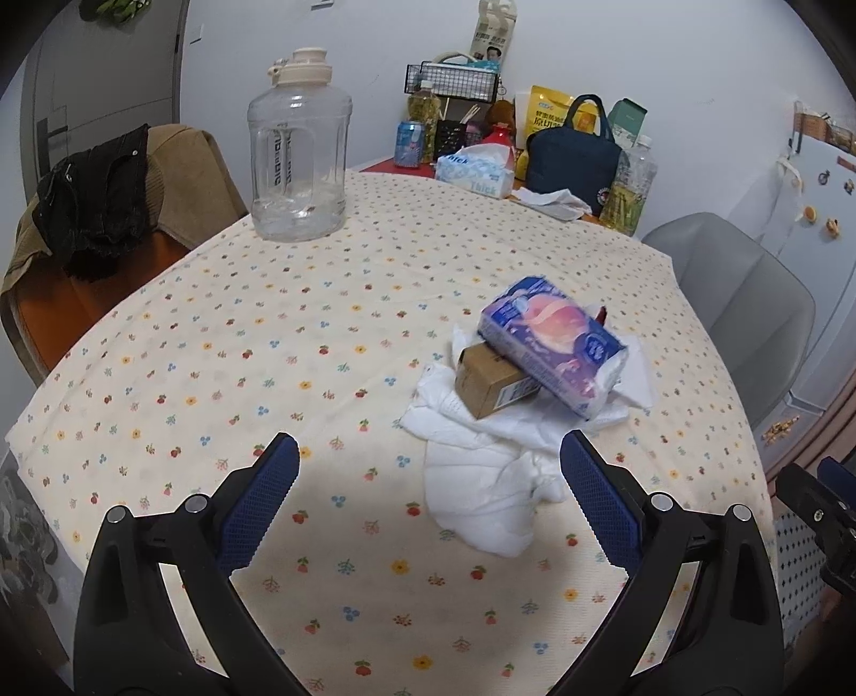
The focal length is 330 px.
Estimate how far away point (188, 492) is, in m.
0.129
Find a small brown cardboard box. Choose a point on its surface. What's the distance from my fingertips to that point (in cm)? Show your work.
Where the fingertips would meet: pixel (426, 428), depth ~ 13.1 cm
Small brown cardboard box: pixel (488, 383), depth ~ 15.4 cm
Ahead = object depth - fingertip depth = 15.4 - 13.1 = 2.3 cm
Right of the fingertips ~ 2.9 cm
Down from the fingertips ~ -1.6 cm
Straight-line distance = sqrt(ahead**2 + right**2 + down**2) = sqrt(2.3**2 + 2.9**2 + (-1.6)**2) = 4.0 cm
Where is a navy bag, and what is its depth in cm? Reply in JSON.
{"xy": [566, 158], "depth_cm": 59.9}
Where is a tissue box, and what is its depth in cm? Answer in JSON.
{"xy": [533, 325], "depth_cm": 15.4}
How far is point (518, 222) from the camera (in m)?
0.493
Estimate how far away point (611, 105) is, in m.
0.706
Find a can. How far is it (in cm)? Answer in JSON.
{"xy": [411, 131], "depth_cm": 63.2}
